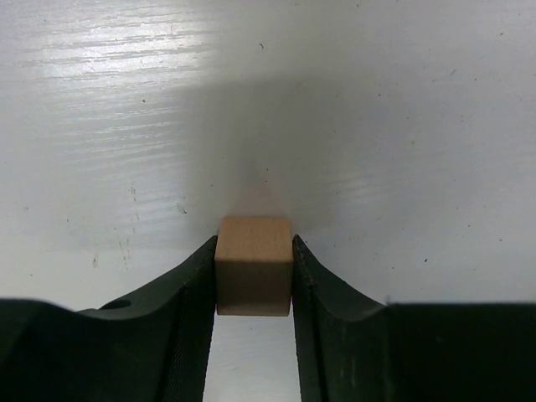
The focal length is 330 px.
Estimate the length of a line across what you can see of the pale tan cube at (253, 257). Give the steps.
Actual span ≈ 4.1 cm
Opposite edges: (253, 216), (253, 315)
Span in pixels = 315 − 216 = 99 px
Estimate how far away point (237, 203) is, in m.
0.14
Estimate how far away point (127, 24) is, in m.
0.11
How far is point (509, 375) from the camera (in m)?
0.03
